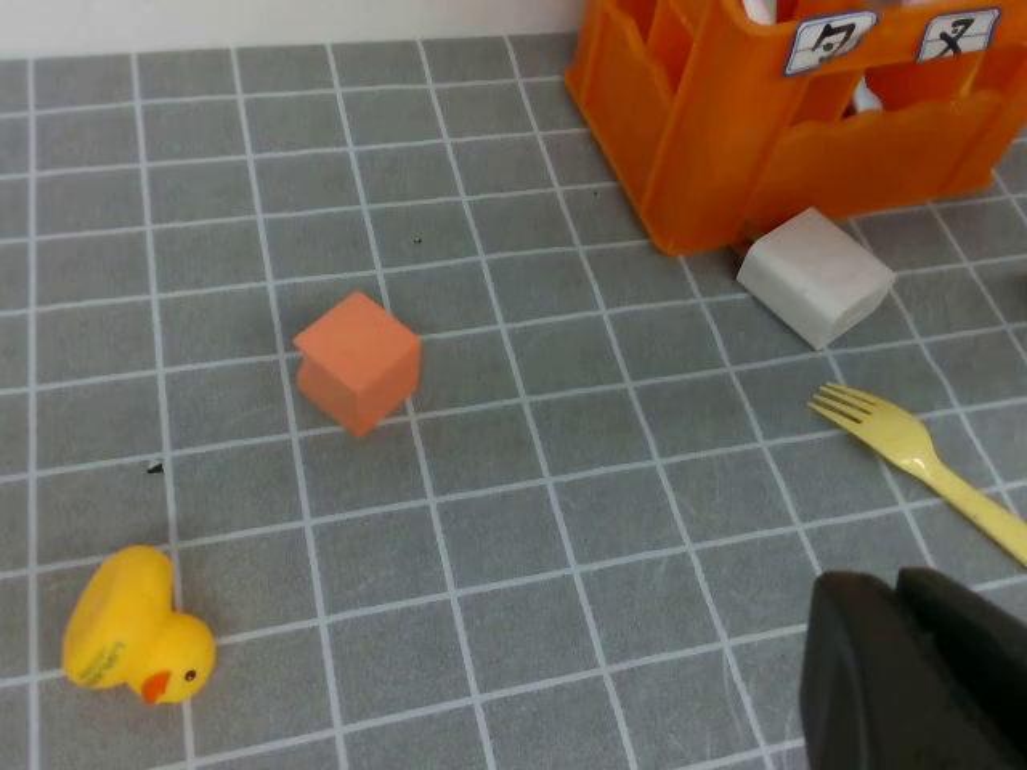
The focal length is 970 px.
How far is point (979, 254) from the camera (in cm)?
51.7
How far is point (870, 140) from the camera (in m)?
0.451
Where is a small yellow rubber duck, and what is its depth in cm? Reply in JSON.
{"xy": [138, 628], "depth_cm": 31.3}
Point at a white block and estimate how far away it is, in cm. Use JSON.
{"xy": [817, 276], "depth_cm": 44.6}
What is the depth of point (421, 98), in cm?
52.0
